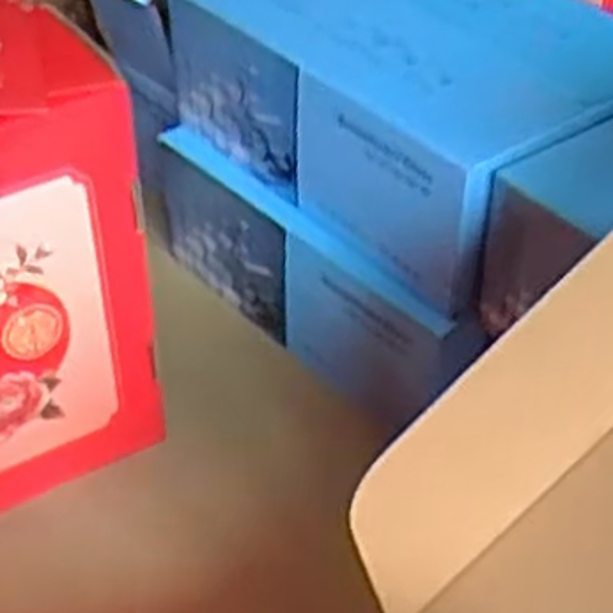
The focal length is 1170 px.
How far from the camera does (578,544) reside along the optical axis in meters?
0.548

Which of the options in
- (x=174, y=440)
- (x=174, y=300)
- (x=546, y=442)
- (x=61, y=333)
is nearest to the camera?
(x=546, y=442)

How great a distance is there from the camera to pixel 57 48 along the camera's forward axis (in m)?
0.633

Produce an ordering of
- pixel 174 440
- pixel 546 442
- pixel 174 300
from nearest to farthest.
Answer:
pixel 546 442 → pixel 174 440 → pixel 174 300

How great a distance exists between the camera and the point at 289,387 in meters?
0.815

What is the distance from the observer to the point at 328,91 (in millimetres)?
710

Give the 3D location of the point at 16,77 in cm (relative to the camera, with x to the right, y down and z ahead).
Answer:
(-14.8, -11.7, 60.0)

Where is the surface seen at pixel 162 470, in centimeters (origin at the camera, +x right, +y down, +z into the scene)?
(-9.7, 11.0, 77.8)

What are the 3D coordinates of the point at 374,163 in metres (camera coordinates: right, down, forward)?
(0.040, -0.084, 0.704)

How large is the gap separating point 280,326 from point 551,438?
328 mm

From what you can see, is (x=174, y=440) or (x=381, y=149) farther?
(x=174, y=440)

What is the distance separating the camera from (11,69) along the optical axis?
61.0 centimetres

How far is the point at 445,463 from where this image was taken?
1.856 ft

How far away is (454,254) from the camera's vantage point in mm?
686

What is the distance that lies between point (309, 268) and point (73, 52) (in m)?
0.233

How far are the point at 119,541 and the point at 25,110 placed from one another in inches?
11.66

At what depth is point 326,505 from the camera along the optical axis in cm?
74.2

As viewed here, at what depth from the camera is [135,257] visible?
69.1cm

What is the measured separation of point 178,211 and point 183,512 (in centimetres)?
24.4

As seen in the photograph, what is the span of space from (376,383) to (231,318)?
146 mm

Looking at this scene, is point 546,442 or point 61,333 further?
point 61,333

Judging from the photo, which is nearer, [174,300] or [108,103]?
[108,103]
